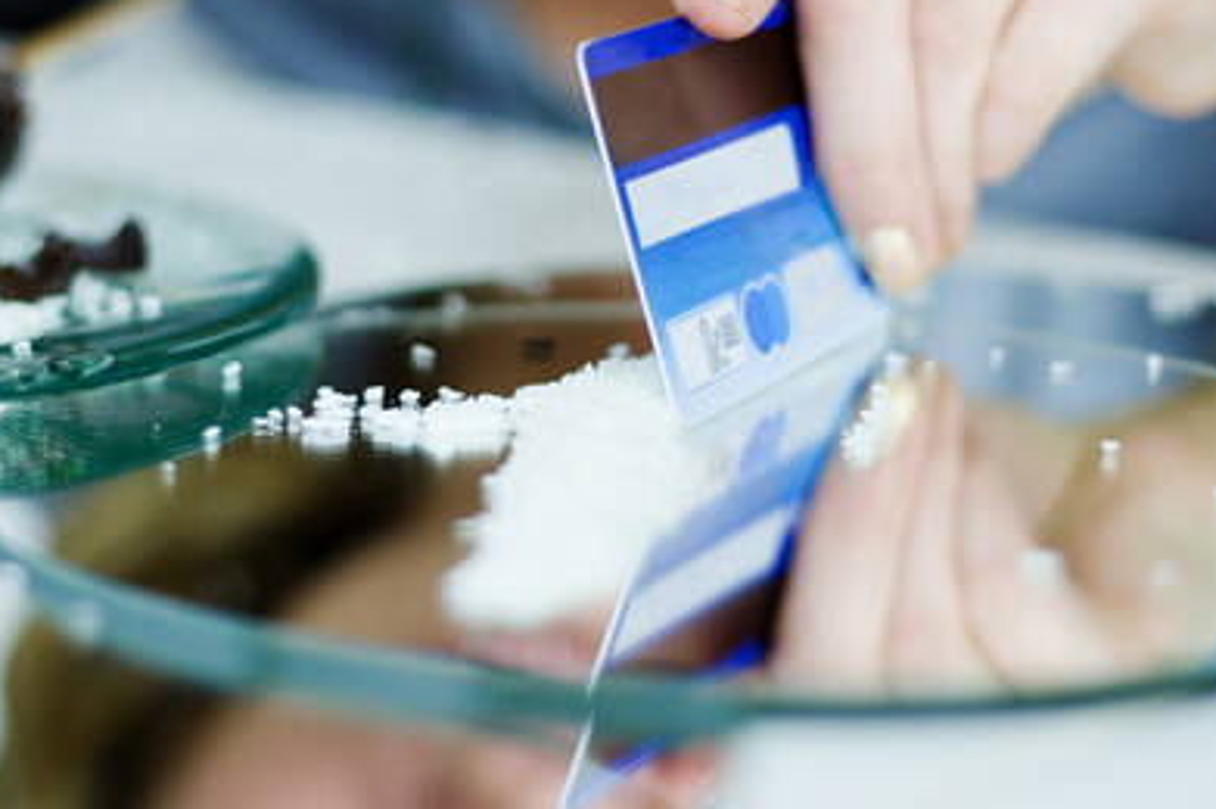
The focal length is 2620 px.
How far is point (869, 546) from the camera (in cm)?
31.5
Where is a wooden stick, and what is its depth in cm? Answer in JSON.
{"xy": [101, 23], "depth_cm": 51.7}
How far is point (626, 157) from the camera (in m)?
0.34
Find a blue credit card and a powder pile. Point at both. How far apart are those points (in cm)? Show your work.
Blue credit card: at (723, 206), depth ≈ 35.7 cm
Powder pile: at (545, 483), depth ≈ 32.5 cm
Offset across the image ≈ 4.3 cm
Depth offset = 35.7 − 32.5 = 3.2 cm
Distance = √(offset across the image² + depth offset²) = √(4.3² + 3.2²) = 5.4 cm
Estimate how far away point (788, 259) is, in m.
0.37
